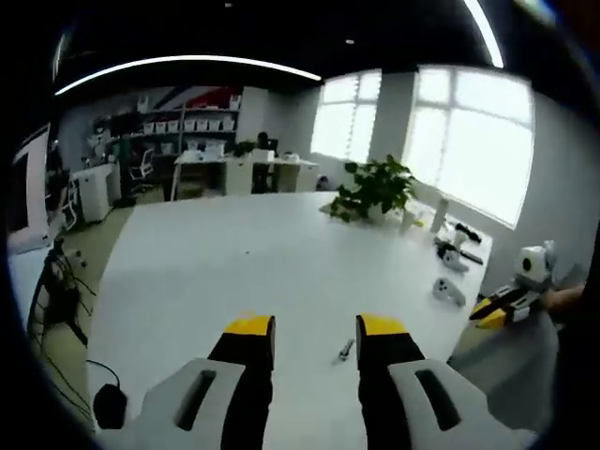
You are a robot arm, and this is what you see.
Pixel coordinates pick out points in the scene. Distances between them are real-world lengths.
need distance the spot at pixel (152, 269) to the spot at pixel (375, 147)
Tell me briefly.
Roughly 126.7 in in a straight line.
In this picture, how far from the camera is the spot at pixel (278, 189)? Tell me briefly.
Approximately 153.3 in.
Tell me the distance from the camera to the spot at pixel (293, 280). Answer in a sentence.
The depth is 20.0 in.
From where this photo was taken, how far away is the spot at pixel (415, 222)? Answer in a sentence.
I'd say 45.2 in.
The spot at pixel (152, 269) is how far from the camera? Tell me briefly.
About 16.1 in from the camera.
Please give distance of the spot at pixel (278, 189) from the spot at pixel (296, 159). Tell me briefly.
About 28.0 in.
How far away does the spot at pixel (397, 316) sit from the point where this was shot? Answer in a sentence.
The spot at pixel (397, 316) sits about 16.8 in away.
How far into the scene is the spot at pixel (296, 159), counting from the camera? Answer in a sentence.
I'd estimate 141.0 in.
